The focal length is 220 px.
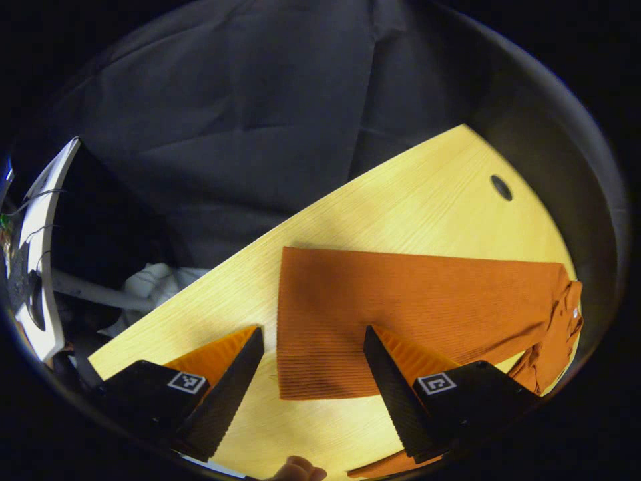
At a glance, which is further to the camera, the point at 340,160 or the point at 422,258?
the point at 340,160

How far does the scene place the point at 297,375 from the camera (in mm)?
113

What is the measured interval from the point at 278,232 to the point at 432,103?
425 millimetres

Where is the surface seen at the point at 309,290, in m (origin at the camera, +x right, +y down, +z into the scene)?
(-0.007, 0.039, 0.141)

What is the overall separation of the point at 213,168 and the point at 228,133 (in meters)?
0.138

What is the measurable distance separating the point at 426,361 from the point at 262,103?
491 mm

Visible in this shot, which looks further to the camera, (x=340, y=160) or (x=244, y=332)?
(x=340, y=160)

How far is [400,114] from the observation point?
1.171 ft

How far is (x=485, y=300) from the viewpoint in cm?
14.8

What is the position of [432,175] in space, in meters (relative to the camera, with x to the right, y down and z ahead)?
(0.125, -0.083, 0.206)

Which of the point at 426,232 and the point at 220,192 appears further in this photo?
the point at 220,192

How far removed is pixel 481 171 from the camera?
23.6 cm

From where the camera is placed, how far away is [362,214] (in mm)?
171

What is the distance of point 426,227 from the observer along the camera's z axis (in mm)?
174

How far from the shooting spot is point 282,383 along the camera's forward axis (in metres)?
0.109

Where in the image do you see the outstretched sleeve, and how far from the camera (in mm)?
(400, 314), 138 mm

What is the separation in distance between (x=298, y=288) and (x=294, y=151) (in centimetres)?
45.3

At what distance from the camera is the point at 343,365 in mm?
119
